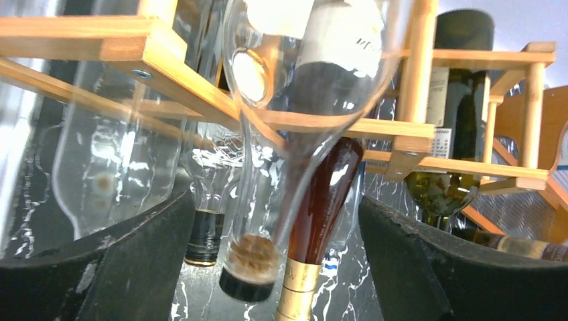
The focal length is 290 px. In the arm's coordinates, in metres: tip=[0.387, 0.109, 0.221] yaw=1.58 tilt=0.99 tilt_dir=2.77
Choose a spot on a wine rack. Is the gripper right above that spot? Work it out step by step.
Wine rack: at (134, 43)
Going straight down, the gripper lands at: (274, 197)
Gap right in the image ≈ -0.066 m
Gap up in the image ≈ 0.058 m
Image right, in the arm's axes = (cos(yaw), sin(yaw)) = (cos(1.58), sin(1.58)) = (-0.009, 1.000)
Image up, in the arm's axes = (-sin(yaw), cos(yaw)) = (-1.000, -0.009)
Move = gap right × image right + gap up × image up = -0.066 × (-0.009, 1.000) + 0.058 × (-1.000, -0.009) = (-0.057, -0.067) m
Target = tip + move = (0.387, 0.109) + (-0.057, -0.067) = (0.330, 0.042) m
Length of the move = √((-0.057)² + (-0.067)²) = 0.088 m
Lined up (within 0.02 m)? 0.088 ≥ 0.02, so no
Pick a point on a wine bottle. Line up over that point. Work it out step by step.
Wine bottle: at (443, 190)
Going straight down, the gripper lands at: (274, 197)
Gap right in the image ≈ 0.221 m
Gap up in the image ≈ -0.009 m, ignoring height (the point only appears above the landing spot because of the viewpoint)
Image right, in the arm's axes = (cos(yaw), sin(yaw)) = (cos(1.58), sin(1.58)) = (-0.009, 1.000)
Image up, in the arm's axes = (-sin(yaw), cos(yaw)) = (-1.000, -0.009)
Move = gap right × image right + gap up × image up = 0.221 × (-0.009, 1.000) + (-0.009) × (-1.000, -0.009) = (0.007, 0.221) m
Target = tip + move = (0.387, 0.109) + (0.007, 0.221) = (0.394, 0.330) m
Length of the move = √(0.007² + 0.221²) = 0.221 m
Lined up before moving (within 0.02 m)? 0.221 ≥ 0.02, so no
